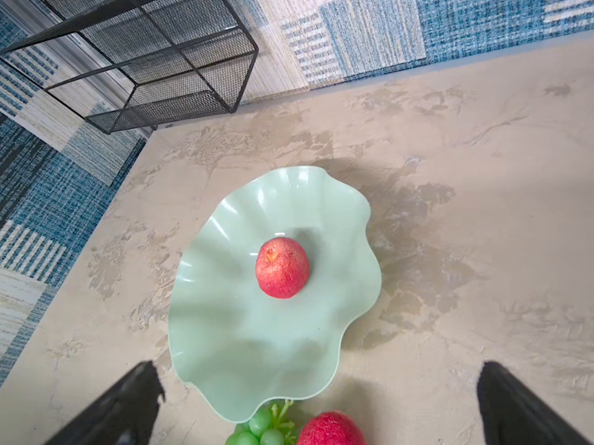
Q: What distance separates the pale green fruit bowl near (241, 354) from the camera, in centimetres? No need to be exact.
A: 34 centimetres or so.
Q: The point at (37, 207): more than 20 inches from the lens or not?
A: yes
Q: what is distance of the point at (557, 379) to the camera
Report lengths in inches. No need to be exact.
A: 9 inches or so.
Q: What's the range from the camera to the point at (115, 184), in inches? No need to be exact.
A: About 30 inches.
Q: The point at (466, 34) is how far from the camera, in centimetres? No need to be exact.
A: Approximately 41 centimetres.
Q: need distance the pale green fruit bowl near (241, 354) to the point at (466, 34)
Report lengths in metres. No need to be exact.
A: They're about 0.46 metres apart.
